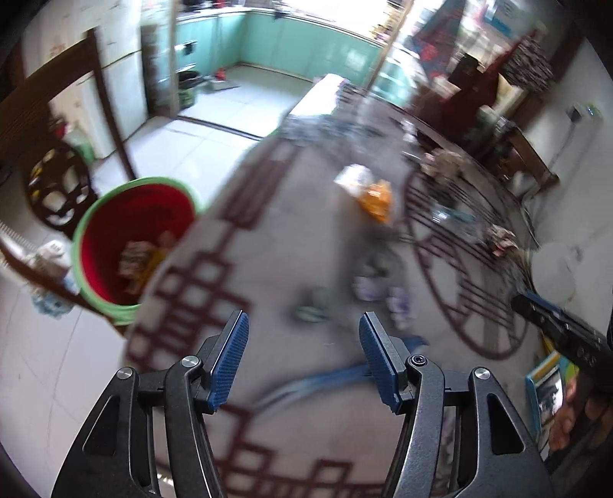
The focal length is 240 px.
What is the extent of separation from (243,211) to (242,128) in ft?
4.88

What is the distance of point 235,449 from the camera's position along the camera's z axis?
0.489 ft

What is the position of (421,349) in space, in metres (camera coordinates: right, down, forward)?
(0.143, 0.118, 0.239)

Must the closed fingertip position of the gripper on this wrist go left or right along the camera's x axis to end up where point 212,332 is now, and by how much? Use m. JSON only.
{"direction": "left", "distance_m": 0.083}

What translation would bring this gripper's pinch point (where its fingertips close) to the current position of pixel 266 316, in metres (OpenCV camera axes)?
(-0.034, 0.027, 0.086)

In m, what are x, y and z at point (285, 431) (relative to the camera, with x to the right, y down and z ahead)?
(-0.016, 0.165, 0.169)

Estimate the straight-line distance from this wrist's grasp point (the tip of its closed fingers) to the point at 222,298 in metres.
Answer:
0.11

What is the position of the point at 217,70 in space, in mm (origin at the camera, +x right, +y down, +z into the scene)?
(-797, -1711, 1619)

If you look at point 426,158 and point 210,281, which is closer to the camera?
point 210,281

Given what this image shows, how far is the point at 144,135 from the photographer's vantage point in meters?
1.23

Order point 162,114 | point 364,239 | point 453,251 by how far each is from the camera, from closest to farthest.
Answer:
point 364,239, point 453,251, point 162,114

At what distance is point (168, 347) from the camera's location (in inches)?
6.97

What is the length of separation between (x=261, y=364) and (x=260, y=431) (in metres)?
0.07

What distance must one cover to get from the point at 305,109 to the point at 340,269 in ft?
1.11

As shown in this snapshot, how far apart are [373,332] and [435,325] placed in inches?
8.79

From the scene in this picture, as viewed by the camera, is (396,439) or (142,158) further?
(142,158)

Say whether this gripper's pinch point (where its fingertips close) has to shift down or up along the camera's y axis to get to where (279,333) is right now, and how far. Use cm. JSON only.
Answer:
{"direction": "down", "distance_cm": 4.2}

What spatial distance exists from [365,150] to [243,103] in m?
1.72

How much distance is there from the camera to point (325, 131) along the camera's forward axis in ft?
1.26

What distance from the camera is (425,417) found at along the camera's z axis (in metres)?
0.05

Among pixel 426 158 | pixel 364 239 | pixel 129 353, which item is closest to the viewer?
pixel 129 353

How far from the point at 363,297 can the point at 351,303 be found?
18 millimetres

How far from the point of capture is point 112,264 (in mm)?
356

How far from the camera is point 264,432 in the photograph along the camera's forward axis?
16.4cm

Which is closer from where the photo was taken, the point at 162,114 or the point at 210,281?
the point at 210,281

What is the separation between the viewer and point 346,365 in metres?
0.21

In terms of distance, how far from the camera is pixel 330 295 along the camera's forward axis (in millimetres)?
243
